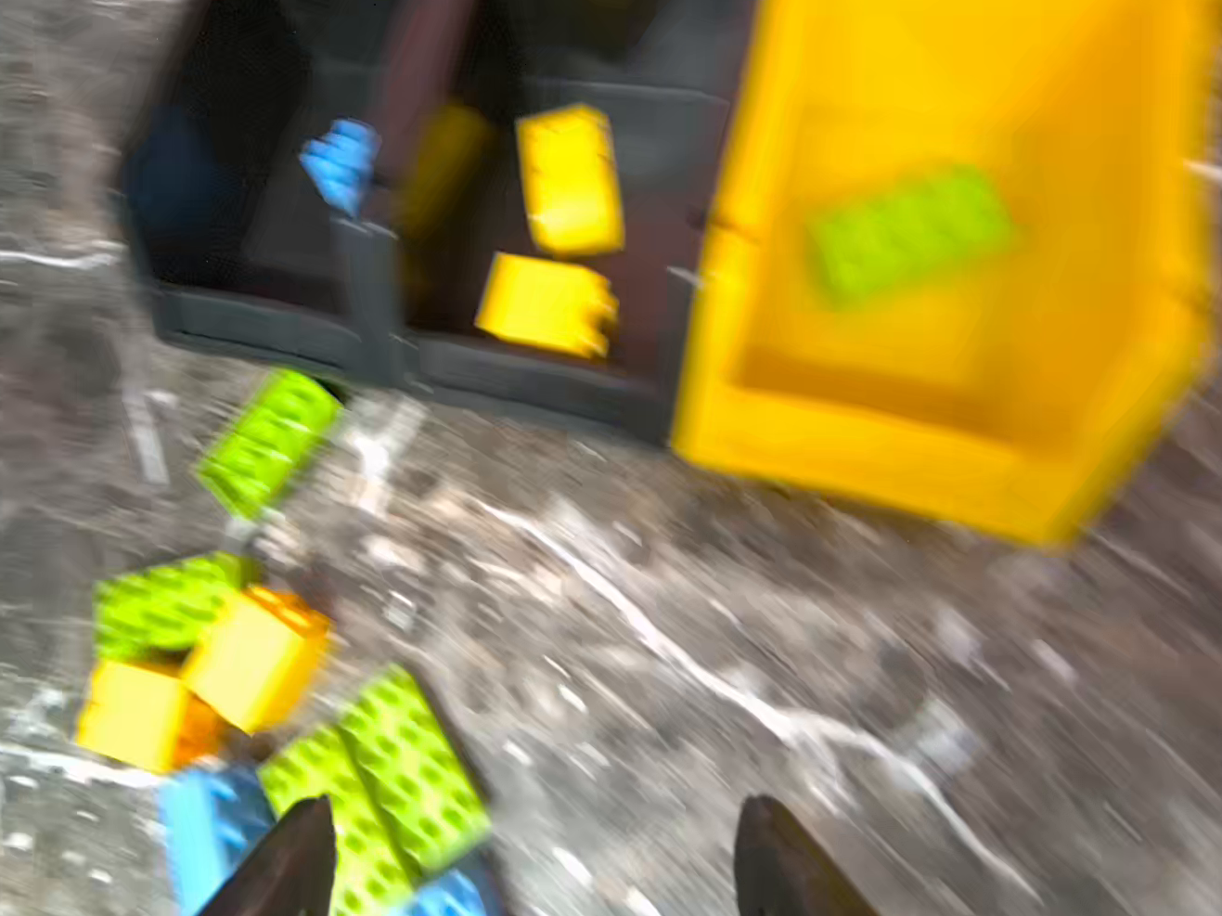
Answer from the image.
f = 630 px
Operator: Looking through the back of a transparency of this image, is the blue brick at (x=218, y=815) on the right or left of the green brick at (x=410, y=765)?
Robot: Right.
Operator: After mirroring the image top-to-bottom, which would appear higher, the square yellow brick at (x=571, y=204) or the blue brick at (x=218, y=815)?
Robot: The blue brick.
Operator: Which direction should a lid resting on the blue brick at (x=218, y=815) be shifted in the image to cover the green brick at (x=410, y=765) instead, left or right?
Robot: Right.
